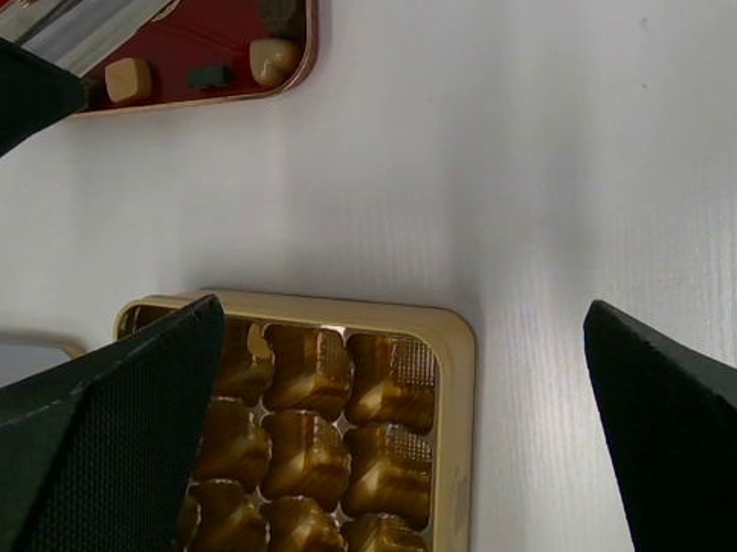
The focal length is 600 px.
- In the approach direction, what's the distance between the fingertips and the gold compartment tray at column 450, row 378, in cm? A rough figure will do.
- Estimated 4 cm.
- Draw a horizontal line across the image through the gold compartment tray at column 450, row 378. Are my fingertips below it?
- No.
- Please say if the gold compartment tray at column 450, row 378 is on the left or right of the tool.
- The answer is right.
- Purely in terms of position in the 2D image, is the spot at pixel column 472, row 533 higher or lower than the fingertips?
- The spot at pixel column 472, row 533 is lower in the 2D image.
